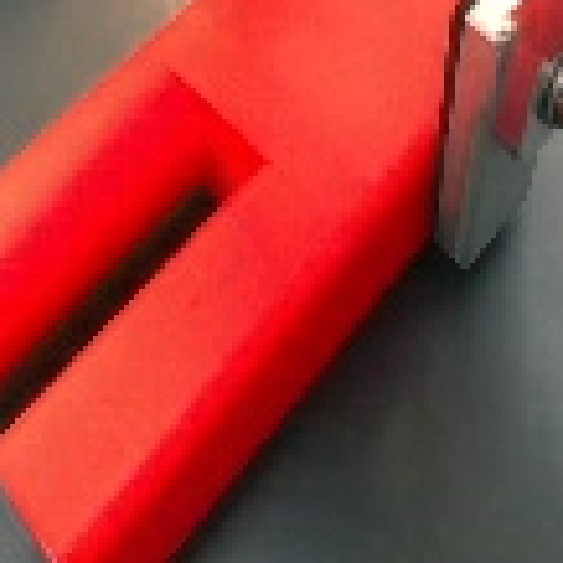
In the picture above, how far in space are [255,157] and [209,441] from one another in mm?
35

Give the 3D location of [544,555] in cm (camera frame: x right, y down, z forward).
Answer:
(3.8, 3.0, 11.6)

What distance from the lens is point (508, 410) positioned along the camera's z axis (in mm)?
127

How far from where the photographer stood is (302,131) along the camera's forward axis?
12.7cm

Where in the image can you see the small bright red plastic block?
[188, 240]

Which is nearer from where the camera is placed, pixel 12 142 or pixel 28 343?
pixel 28 343

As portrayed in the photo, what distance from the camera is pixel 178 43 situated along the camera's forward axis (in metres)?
0.138

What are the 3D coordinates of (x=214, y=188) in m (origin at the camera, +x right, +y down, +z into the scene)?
(-0.012, -0.013, 0.144)

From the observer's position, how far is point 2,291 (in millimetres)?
126

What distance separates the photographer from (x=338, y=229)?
11.8 centimetres

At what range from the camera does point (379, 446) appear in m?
0.126

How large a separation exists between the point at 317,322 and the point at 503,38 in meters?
0.040

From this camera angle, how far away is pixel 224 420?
11.2 cm

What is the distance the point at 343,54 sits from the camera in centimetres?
13.4

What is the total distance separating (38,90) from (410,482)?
3.82 inches

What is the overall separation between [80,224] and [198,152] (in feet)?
0.073

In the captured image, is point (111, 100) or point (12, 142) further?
point (12, 142)

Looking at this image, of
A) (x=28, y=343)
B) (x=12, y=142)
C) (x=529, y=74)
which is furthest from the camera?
(x=12, y=142)
